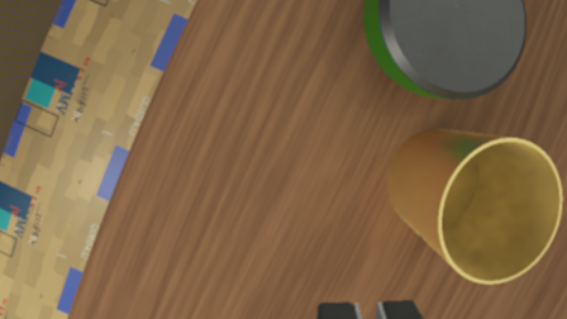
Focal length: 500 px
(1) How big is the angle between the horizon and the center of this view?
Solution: Around 78°
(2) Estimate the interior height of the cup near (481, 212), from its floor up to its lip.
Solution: Around 7.4 centimetres
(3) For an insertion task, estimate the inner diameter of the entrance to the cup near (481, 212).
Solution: Around 6.3 centimetres
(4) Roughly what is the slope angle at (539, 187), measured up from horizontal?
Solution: Around 87°
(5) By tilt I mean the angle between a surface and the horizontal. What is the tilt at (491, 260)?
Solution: Around 87°
